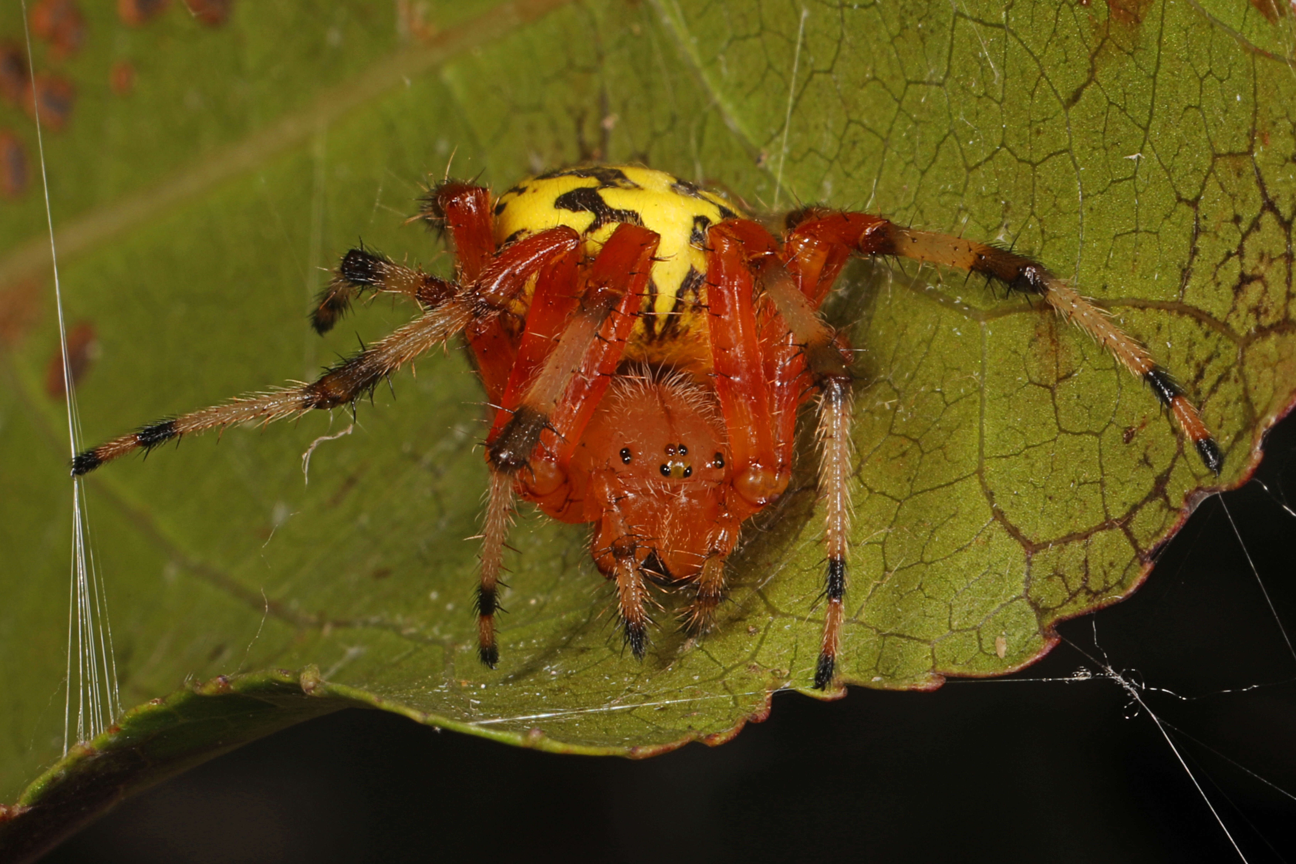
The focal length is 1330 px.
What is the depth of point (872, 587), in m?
0.040
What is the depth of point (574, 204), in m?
0.045
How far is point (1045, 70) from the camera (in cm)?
3.9
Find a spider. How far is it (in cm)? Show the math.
Position in the image: (647, 367)
Opposite edges: (87, 452), (1168, 375)
Size in pixels = sqrt((1168 - 87)**2 + (452 - 375)**2) = 1084 px
Actual size ~ 3.5 cm
Depth = focal length * actual size / size in pixels = 1330 * 3.5 / 1084 = 4.3 cm
